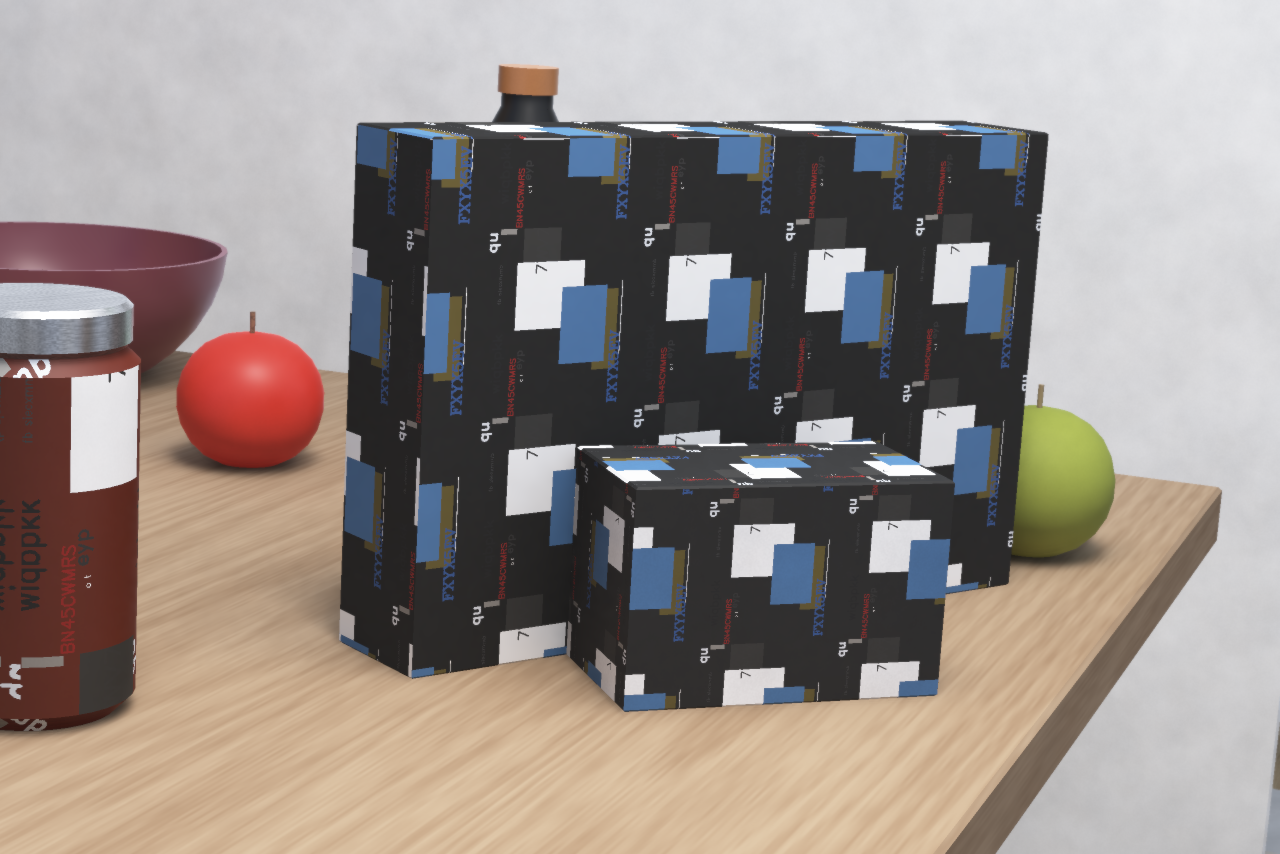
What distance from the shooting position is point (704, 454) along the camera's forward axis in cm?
89.6

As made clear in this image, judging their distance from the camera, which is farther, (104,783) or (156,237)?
(156,237)

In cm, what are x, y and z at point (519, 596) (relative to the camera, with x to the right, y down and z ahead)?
(-4.3, 6.1, 89.7)

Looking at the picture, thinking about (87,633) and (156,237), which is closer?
(87,633)

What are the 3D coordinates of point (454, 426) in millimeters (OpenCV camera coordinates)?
(-64, 0, 866)

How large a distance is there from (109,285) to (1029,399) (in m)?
0.633

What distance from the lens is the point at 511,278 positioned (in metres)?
0.868

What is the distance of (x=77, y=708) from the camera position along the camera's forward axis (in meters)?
0.799

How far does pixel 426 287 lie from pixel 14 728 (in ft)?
0.651

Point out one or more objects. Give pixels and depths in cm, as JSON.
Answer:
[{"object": "box", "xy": [757, 573], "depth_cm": 85.9}]

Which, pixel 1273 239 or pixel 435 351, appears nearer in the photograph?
pixel 435 351

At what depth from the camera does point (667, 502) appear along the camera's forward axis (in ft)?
2.763

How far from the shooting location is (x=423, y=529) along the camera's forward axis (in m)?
0.866

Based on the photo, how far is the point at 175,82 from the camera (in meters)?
1.820

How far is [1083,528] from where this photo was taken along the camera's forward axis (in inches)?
42.44

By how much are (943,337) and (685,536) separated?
20.0 centimetres

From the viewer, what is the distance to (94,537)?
792 mm

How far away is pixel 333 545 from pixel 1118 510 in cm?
38.9
